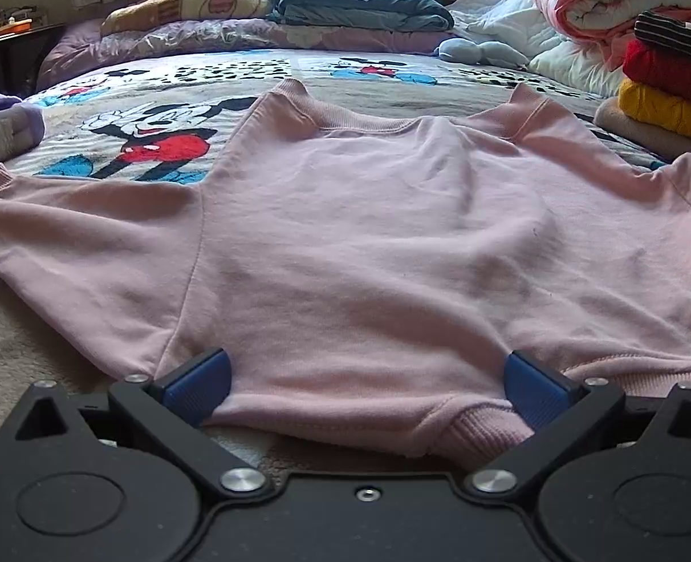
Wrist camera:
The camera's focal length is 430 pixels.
Query: Depth of pixel column 443, row 173 from the viewer, in centimeters? No need to be exact.
Result: 27
Query: Depth-wise, pixel column 545, row 64 or pixel column 659, row 43: which comes first?
Result: pixel column 659, row 43
Query: how far is it pixel column 622, row 221 to pixel column 659, row 43
Give it in centimeters. No need to be exact.
Result: 36
